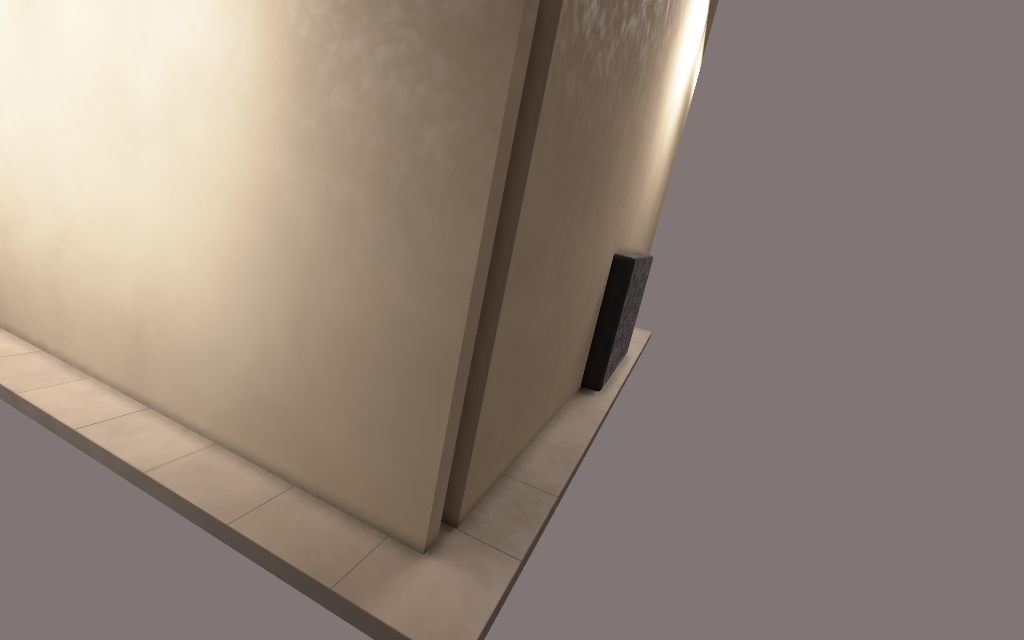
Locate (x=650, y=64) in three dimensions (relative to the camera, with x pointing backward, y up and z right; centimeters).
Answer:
(-170.5, 98.6, 53.5)

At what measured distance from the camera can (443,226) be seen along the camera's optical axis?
34.22 inches

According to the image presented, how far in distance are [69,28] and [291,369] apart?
117.5 cm

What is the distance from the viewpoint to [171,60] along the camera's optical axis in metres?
1.10

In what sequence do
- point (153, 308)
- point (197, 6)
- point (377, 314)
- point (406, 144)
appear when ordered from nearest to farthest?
point (406, 144)
point (377, 314)
point (197, 6)
point (153, 308)

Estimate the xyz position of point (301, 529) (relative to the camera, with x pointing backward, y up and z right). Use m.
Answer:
(-1.011, -0.479, -0.482)

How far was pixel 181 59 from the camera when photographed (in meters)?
1.08

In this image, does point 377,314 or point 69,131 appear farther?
point 69,131

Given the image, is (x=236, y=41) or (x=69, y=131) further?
(x=69, y=131)

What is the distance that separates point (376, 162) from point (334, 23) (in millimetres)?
292

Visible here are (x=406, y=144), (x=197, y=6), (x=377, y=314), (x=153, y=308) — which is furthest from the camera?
(x=153, y=308)

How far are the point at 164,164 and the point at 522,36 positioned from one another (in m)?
1.01

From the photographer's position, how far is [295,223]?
3.333 ft

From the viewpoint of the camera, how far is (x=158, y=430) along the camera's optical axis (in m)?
1.25

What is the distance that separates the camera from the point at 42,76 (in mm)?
1317

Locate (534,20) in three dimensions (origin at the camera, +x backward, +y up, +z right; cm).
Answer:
(-79.9, 54.2, 4.1)

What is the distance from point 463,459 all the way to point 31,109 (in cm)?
171.0

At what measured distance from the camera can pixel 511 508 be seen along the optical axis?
123.2 cm

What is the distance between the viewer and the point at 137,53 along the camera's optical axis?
1.14 metres

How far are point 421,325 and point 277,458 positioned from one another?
1.959 ft

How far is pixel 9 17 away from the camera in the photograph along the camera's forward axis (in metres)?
1.34

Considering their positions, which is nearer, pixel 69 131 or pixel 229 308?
pixel 229 308

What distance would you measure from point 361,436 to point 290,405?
0.23m
